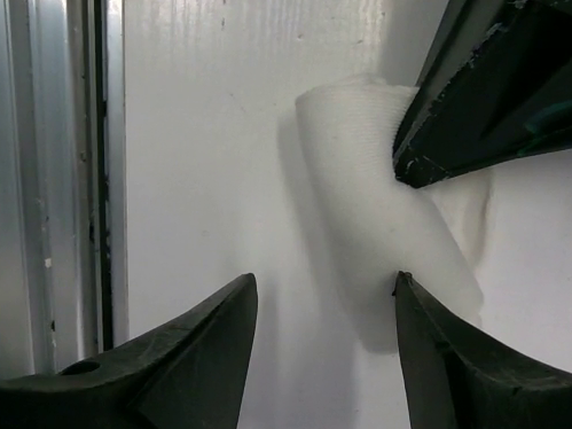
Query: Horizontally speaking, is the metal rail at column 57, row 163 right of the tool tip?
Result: No
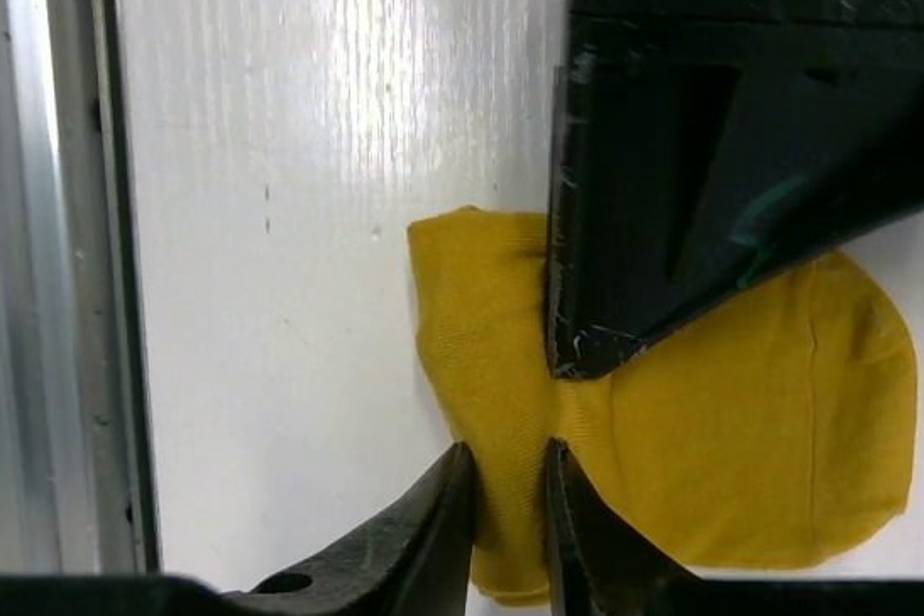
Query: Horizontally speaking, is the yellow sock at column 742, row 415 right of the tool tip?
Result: Yes
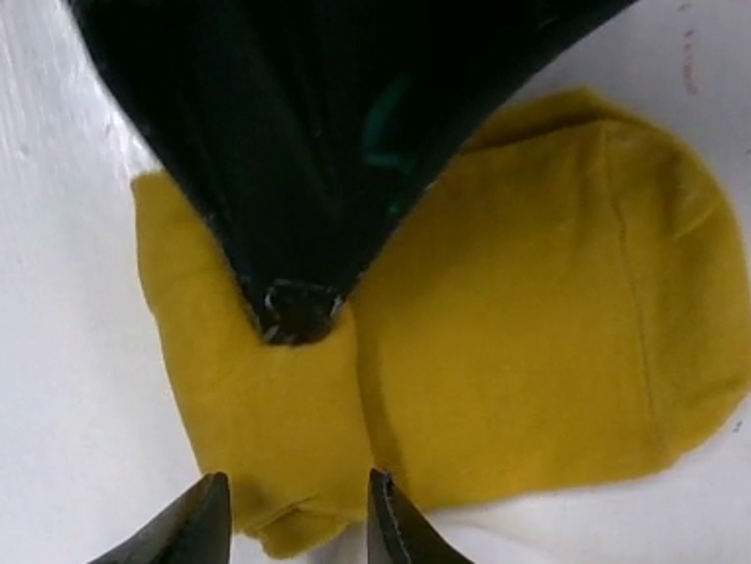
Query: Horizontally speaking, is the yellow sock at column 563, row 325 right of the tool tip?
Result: Yes
